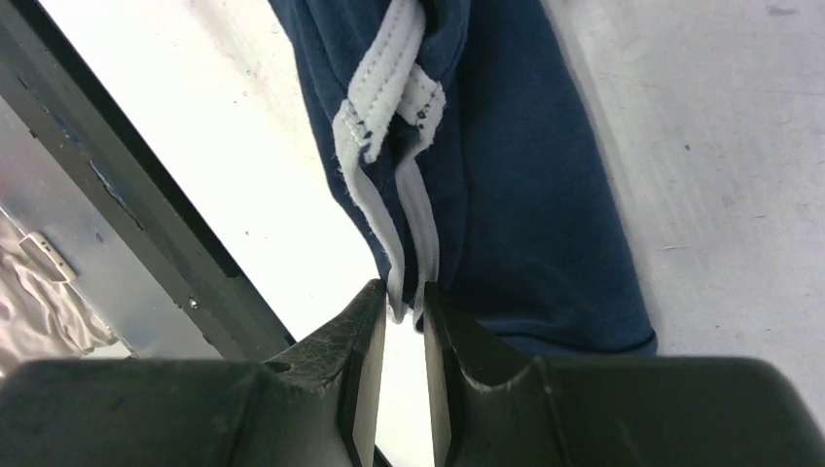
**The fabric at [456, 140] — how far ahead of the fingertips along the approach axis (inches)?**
0.5 inches.

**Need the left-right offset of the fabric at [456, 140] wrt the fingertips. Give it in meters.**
Right by 0.016 meters.

